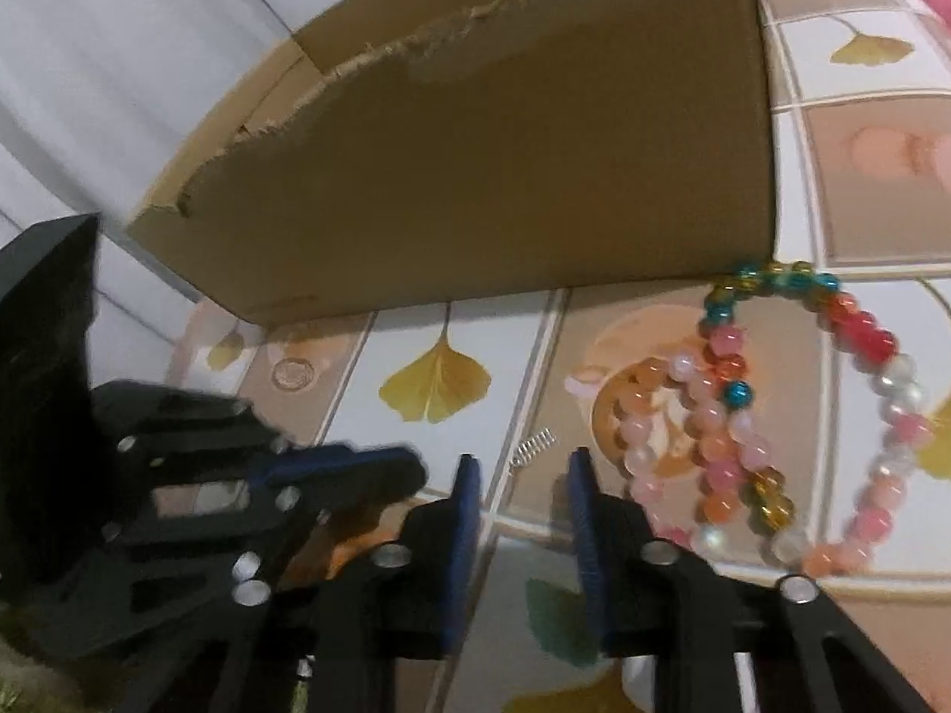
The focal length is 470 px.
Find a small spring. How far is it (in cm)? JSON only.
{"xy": [531, 450], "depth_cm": 14.9}
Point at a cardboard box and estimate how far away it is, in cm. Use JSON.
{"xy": [525, 157], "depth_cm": 11.9}
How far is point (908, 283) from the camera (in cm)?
10.9
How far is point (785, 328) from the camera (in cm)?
13.0
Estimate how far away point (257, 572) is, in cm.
9.6
